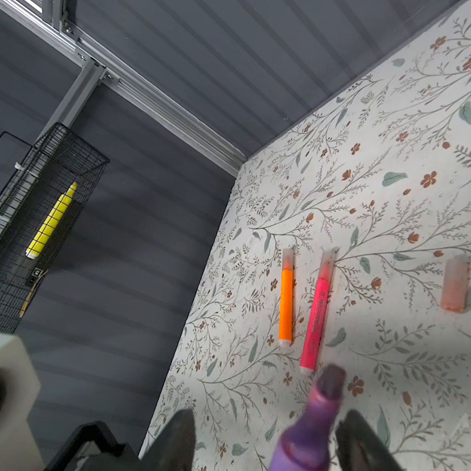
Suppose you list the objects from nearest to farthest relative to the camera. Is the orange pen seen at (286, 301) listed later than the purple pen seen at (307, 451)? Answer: yes
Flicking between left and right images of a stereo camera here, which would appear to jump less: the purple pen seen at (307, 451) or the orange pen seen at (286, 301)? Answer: the orange pen
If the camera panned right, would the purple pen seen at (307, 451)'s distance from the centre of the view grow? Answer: no
